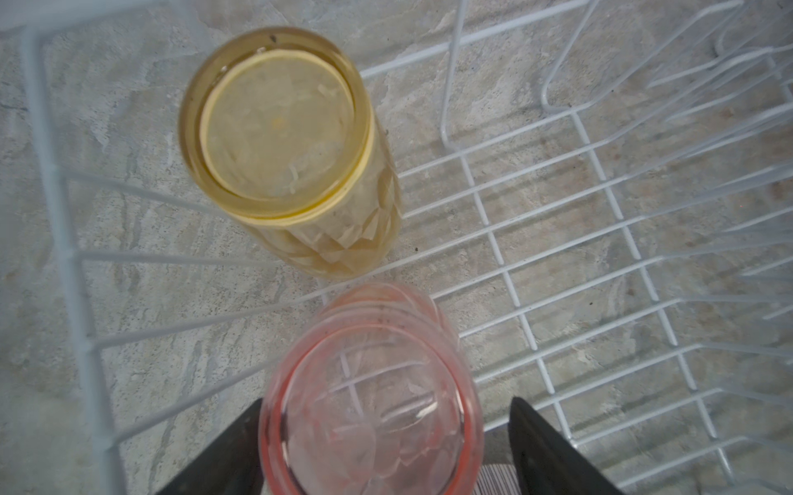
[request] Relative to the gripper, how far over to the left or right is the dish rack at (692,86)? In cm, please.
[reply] right: 23.4 centimeters
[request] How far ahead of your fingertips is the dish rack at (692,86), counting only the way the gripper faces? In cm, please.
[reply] 18.0 centimeters
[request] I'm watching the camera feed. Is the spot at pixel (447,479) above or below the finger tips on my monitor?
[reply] below
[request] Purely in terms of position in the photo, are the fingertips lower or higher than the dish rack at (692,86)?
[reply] lower
